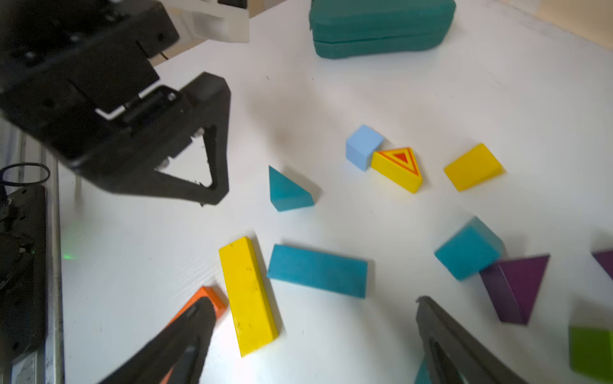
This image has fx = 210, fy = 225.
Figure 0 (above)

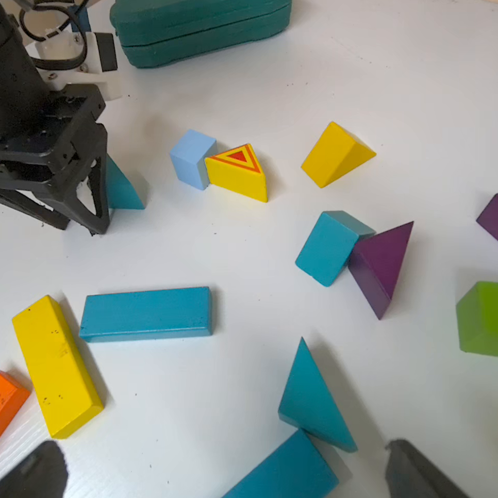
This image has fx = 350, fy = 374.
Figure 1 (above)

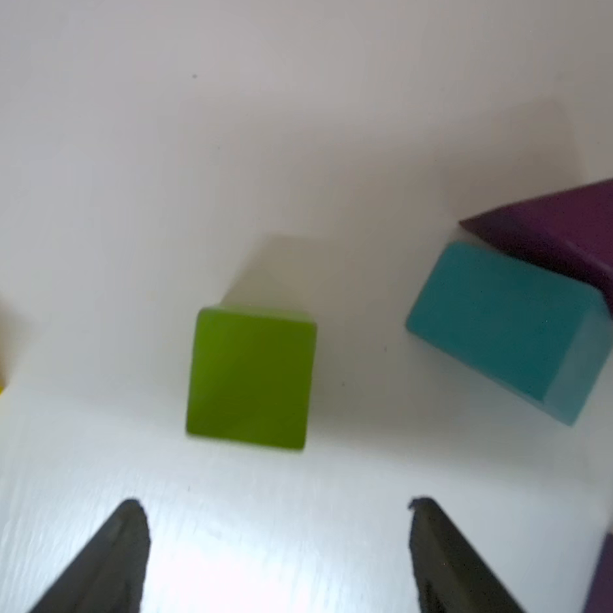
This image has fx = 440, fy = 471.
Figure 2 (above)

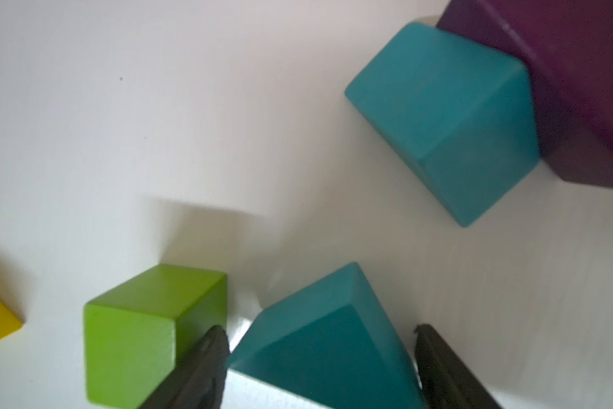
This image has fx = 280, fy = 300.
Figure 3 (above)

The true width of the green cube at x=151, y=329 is thirty millimetres.
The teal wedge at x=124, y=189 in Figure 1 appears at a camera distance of two hundred eighty-nine millimetres.
